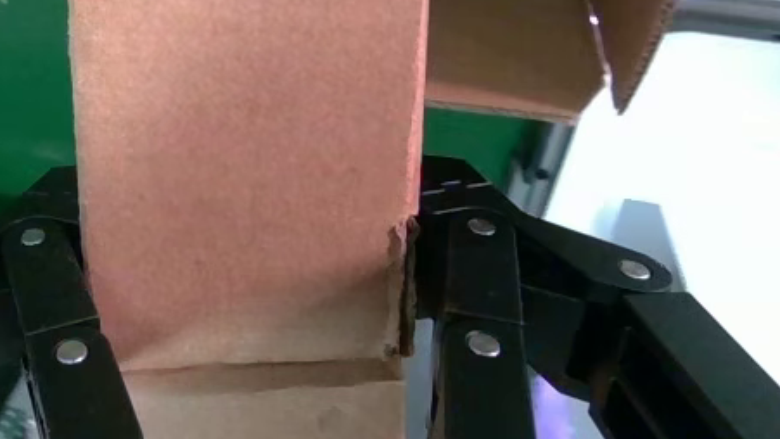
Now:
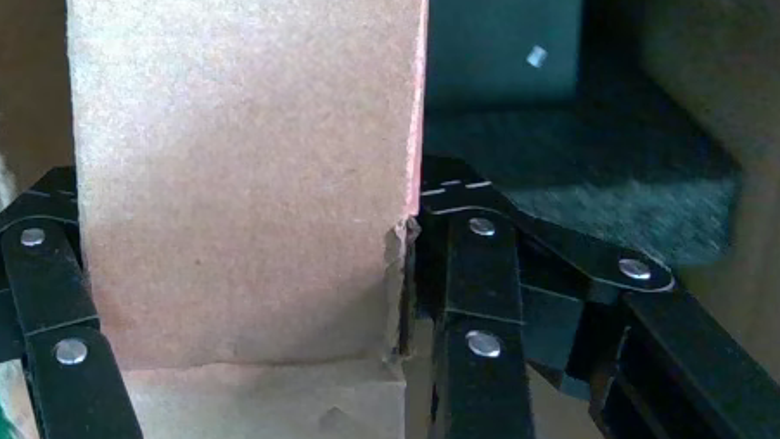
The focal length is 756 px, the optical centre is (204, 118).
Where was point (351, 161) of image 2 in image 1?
moved
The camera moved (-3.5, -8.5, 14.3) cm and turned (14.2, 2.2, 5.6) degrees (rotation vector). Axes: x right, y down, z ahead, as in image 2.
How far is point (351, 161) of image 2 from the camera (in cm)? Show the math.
Match in image 1: it moved, so can't triangulate
Depth ≈ 12.3 cm
